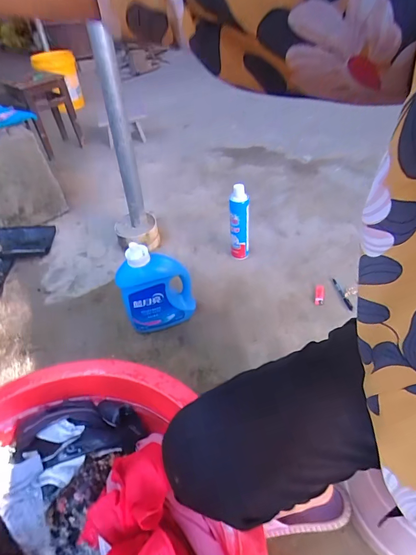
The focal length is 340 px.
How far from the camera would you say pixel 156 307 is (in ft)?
3.260

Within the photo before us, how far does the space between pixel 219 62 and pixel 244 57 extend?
1.7 cm

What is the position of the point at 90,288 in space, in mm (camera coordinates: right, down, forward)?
(-422, 38, 1236)

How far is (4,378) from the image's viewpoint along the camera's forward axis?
1026 mm

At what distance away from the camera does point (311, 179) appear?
1691 mm

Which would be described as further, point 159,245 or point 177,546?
point 159,245

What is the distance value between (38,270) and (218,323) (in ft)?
2.611

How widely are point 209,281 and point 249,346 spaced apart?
0.275 meters

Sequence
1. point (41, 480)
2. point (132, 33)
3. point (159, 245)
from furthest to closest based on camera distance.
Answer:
point (159, 245), point (41, 480), point (132, 33)

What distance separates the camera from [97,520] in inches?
21.95

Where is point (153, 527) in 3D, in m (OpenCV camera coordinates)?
(-0.083, 0.383, 0.526)

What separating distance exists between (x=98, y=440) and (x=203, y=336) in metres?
0.421

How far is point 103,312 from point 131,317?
0.133 m

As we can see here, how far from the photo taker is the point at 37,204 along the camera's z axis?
154.9 centimetres

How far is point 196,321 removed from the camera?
3.487ft

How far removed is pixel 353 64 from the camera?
196 mm

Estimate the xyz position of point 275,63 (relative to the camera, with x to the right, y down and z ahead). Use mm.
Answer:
(42, -132, 213)

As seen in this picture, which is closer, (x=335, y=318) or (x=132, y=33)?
(x=132, y=33)

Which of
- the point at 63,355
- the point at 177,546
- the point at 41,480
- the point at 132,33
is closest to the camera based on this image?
the point at 132,33

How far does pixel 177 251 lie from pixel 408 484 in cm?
124.1

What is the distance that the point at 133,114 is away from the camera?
7.290ft

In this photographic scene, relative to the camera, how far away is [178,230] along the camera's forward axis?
55.90 inches
